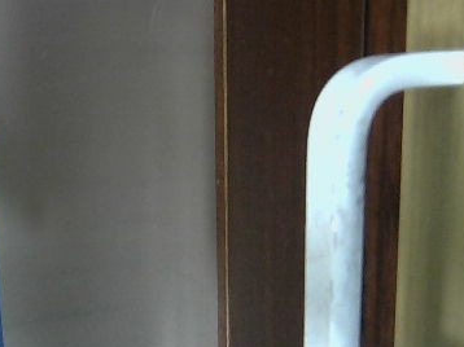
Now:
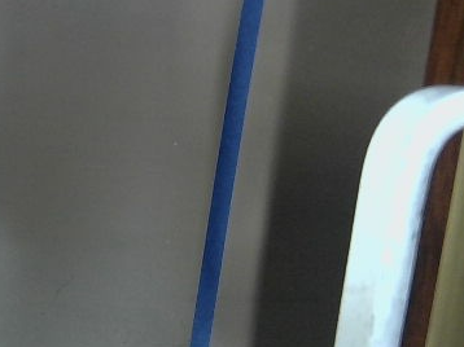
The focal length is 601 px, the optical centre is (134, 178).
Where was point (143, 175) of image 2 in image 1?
out of view
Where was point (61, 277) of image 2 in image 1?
out of view
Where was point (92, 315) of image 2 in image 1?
out of view
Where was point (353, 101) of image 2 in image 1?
[106, 99]
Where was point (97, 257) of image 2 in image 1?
out of view
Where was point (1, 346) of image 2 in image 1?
out of view
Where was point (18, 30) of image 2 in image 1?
out of view
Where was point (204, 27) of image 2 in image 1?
out of view
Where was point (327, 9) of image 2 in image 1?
[51, 10]
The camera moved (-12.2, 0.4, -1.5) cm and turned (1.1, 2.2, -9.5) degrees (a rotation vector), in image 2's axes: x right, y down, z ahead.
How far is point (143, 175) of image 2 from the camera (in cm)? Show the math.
In image 1: out of view, so can't triangulate
Depth ≈ 26.8 cm
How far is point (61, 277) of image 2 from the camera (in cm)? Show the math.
In image 1: out of view, so can't triangulate
Depth ≈ 26.7 cm
